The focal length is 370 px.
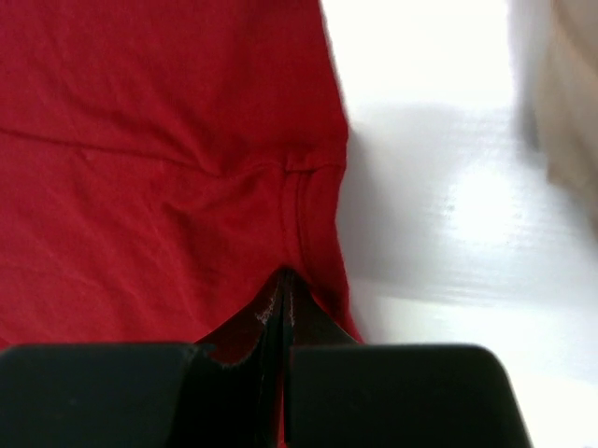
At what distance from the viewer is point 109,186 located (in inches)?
6.23

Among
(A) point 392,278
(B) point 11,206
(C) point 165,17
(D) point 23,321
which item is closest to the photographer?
(C) point 165,17

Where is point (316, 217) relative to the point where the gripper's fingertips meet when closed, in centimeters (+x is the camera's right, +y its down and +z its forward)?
(1.1, -2.2, -1.5)

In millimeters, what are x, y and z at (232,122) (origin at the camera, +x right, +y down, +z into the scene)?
(-24, -37, 131)

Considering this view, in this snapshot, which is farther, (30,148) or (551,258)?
(30,148)

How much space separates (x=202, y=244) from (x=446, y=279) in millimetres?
99

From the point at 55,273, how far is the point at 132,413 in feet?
0.67

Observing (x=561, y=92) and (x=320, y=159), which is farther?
(x=320, y=159)

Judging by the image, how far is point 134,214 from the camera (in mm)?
161

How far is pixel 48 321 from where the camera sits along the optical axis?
0.705 feet

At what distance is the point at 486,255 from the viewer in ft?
0.43

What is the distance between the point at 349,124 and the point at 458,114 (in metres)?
0.03

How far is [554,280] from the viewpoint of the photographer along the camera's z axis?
12.9cm

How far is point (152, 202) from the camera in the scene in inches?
6.04

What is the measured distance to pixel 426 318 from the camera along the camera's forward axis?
15.1 centimetres

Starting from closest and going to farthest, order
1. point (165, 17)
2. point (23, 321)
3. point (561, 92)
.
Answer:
point (561, 92)
point (165, 17)
point (23, 321)

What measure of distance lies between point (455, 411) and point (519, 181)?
0.352 feet

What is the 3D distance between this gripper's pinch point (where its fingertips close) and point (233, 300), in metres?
0.03

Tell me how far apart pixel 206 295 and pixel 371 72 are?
4.48 inches

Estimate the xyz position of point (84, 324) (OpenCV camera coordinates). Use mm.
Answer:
(-122, 55, 206)

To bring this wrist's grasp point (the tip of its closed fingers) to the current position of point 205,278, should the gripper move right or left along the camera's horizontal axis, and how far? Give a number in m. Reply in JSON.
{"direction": "left", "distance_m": 0.037}

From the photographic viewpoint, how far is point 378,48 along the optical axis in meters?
0.11

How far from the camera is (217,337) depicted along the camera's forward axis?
79 mm

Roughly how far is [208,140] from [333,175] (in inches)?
1.88

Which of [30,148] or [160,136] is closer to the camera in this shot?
[160,136]

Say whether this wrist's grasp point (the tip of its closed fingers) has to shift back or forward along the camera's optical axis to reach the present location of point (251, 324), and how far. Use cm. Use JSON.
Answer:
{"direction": "back", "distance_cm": 6.2}

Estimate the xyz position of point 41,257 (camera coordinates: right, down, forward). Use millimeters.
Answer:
(-137, 16, 193)
